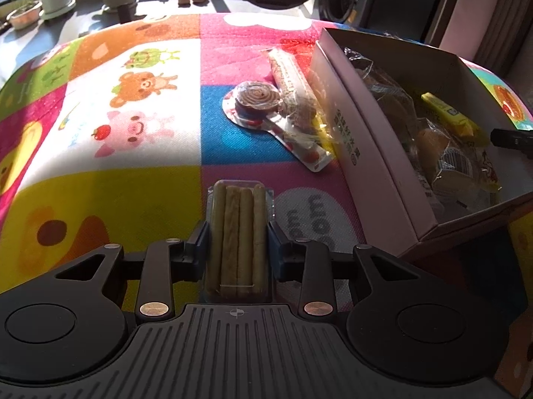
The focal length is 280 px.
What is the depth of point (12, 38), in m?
1.566
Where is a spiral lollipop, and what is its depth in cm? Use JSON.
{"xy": [256, 99], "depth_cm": 24.6}
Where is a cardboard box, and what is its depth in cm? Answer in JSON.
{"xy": [399, 221], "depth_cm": 13.6}
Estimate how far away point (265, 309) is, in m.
0.061
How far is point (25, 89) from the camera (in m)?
0.369
